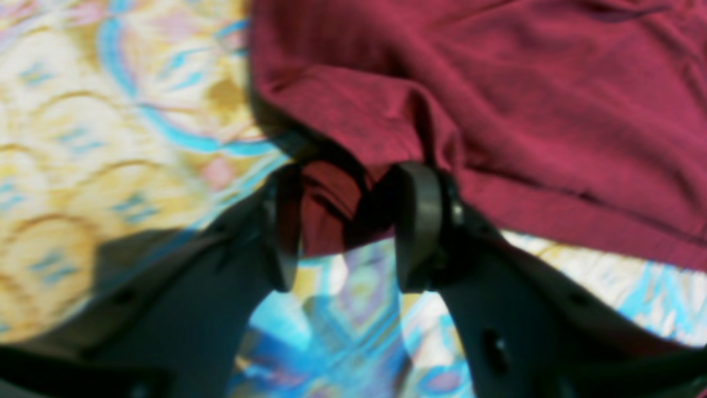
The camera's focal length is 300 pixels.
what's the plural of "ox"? oxen
closest to cam between the point at (410, 346) and the point at (110, 156)? Format: JSON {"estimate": "point at (110, 156)"}
Would the point at (417, 89) be more than 20 centimetres from the camera in this shot? Format: JSON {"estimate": false}
is the point at (524, 99) further away than 6 centimetres from cam
Format: JSON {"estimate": true}
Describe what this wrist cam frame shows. Two dark gripper fingers are at a bunched fold of dark red fabric lying on a colorful patterned surface.
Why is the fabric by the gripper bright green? It isn't, it's dark red.
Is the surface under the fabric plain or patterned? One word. Patterned
